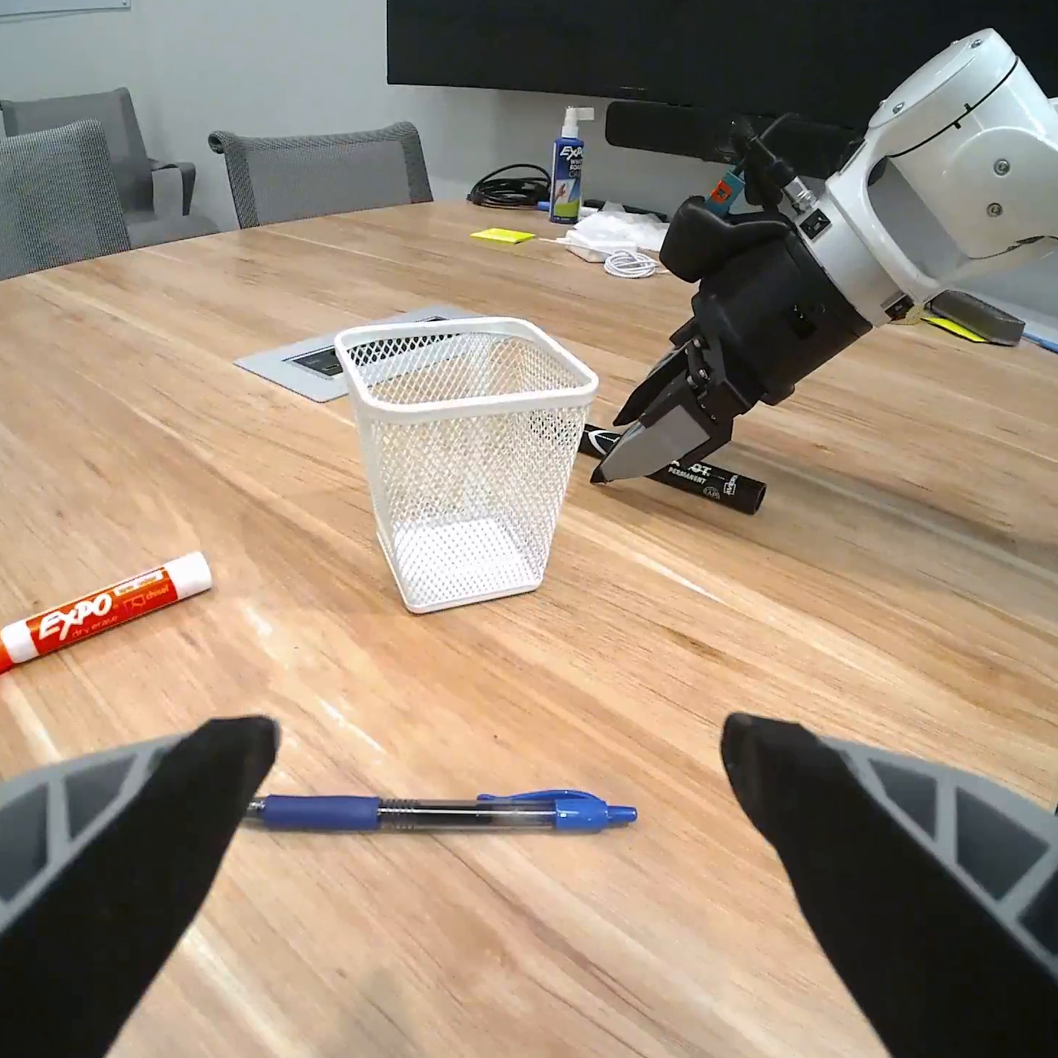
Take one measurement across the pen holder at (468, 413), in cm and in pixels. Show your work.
True size ≈ 13.5 cm
Edge pixels: (456, 319), (518, 592)
Apparent size = √((518 - 456)² + (592 - 319)²) = 280 px
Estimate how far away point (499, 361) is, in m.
0.349
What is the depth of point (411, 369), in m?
0.341
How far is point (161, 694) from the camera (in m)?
0.276
